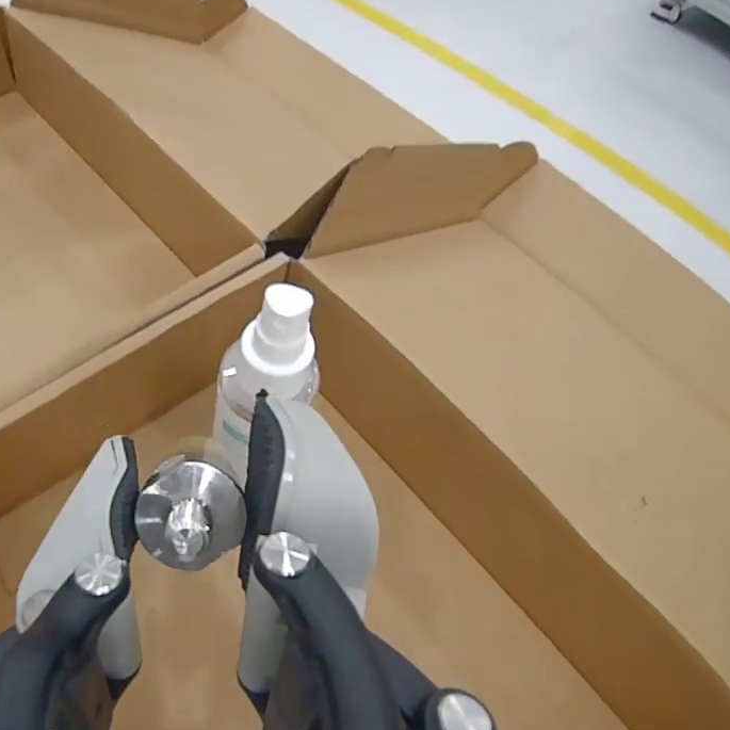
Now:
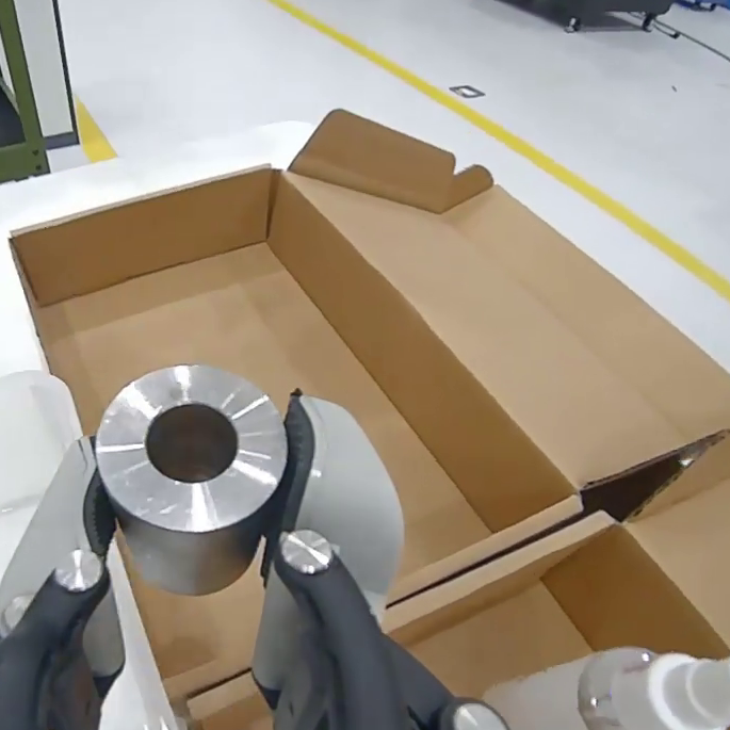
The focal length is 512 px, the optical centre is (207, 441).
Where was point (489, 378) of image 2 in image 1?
[194, 164]
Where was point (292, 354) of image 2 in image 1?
[46, 190]
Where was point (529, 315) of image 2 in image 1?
[271, 122]
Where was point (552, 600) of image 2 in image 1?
hidden
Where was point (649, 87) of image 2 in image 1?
out of view
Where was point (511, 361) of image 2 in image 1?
[224, 151]
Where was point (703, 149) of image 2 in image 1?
out of view
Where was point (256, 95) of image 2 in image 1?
out of view
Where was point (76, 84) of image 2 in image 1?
out of view
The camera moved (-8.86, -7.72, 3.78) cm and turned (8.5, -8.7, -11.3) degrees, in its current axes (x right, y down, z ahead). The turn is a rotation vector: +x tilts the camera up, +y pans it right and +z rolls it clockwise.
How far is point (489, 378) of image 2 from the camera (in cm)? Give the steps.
Match in image 1: (194, 164)
Lens distortion: too large to triangulate
Estimated depth ≈ 27.3 cm
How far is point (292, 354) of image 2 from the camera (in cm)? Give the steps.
Match in image 1: (46, 190)
Lens distortion: small
Without the rotation = (46, 190) rotated by (-8.5, 8.7, 11.3) degrees = (175, 267)
Shift in x = 175 - 292 = -117 px
Pixels from centre = 175 - 207 = -32 px
Depth = (focal length × move right - pixels from centre × move ahead) / shift = (512 × (-8.86) - (-32) × 3.78) / (-117) = (-4536.32 - (-120.96)) / (-117) = -4415.36 / (-117) = 37.7 cm
